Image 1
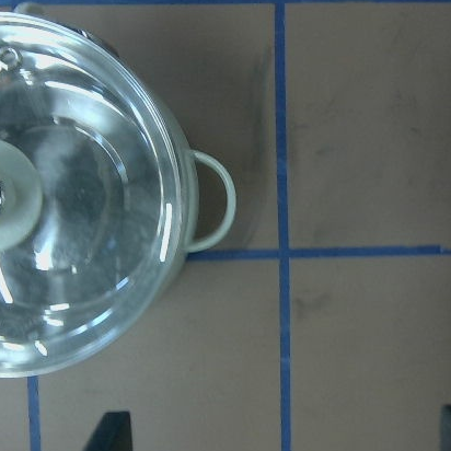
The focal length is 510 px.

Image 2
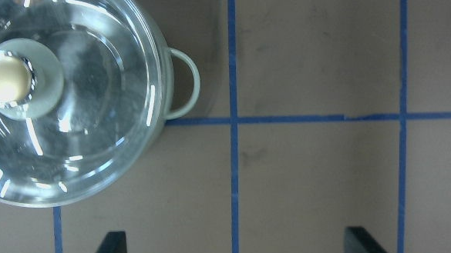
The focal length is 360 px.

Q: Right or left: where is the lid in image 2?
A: Left.
